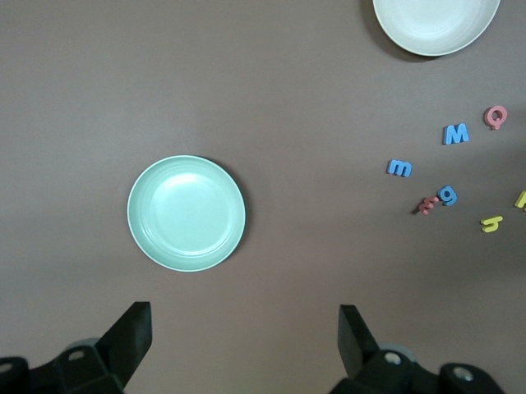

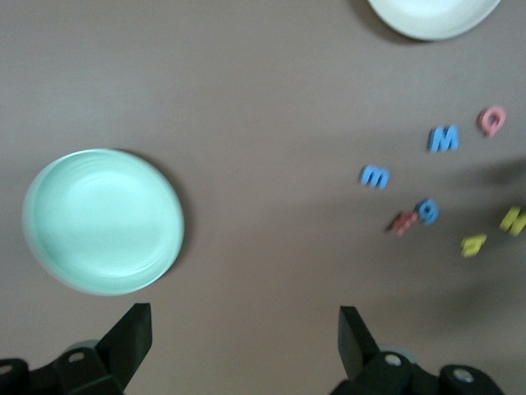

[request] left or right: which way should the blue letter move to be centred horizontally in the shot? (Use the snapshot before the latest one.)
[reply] Left
